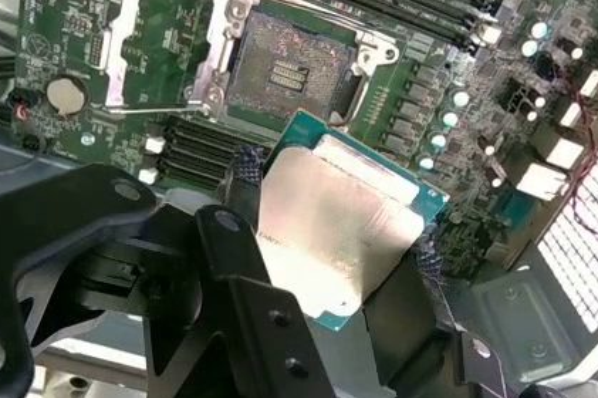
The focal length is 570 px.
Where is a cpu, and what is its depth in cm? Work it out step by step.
Pixel: (328, 249)
Opposite edges: (261, 184), (395, 267)
Apparent span = √((395 − 261)² + (267 − 184)²) = 158 px
Real span ≈ 4.0 cm
Distance from the camera = focal length × real span / apparent span = 570 × 4.0 / 158 = 14.4 cm
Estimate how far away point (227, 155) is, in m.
0.33
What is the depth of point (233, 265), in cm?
10.0
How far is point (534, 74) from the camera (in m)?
0.30
